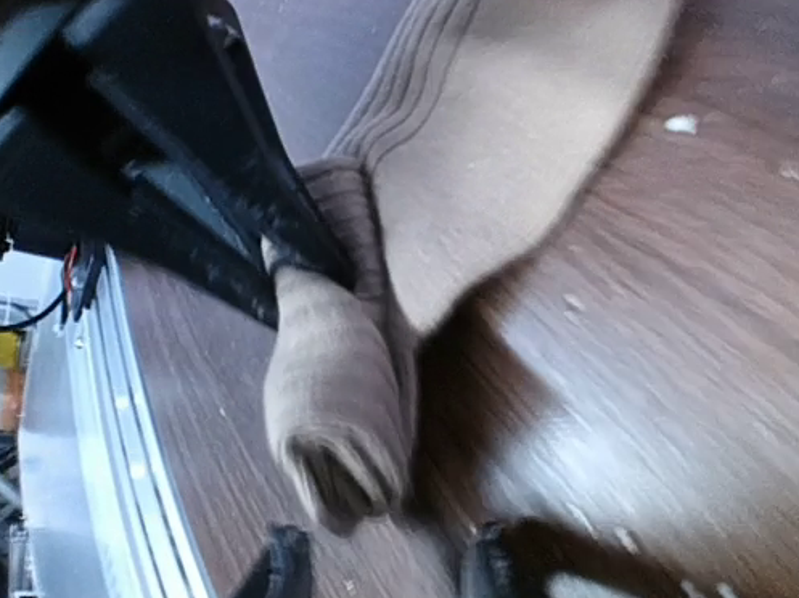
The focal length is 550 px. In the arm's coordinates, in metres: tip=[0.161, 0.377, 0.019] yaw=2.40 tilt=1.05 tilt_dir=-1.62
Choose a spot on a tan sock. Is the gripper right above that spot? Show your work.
Tan sock: at (518, 66)
Going straight down, the gripper lands at: (445, 536)
Offset right in the picture ≈ 0.030 m
Offset up in the picture ≈ 0.093 m
Picture right, in the arm's axes = (cos(yaw), sin(yaw)) = (cos(2.40), sin(2.40)) = (-0.737, 0.675)
Picture up, in the arm's axes = (-sin(yaw), cos(yaw)) = (-0.675, -0.737)
Move = offset right * picture right + offset up * picture up = 0.030 * (-0.737, 0.675) + 0.093 * (-0.675, -0.737) = (-0.085, -0.048) m
Goal = tip + move = (0.161, 0.377) + (-0.085, -0.048) = (0.076, 0.329) m
Length of the move = sqrt((-0.085)^2 + (-0.048)^2) = 0.098 m
Lined up (within 0.02 m)? 0.098 >= 0.02, so no
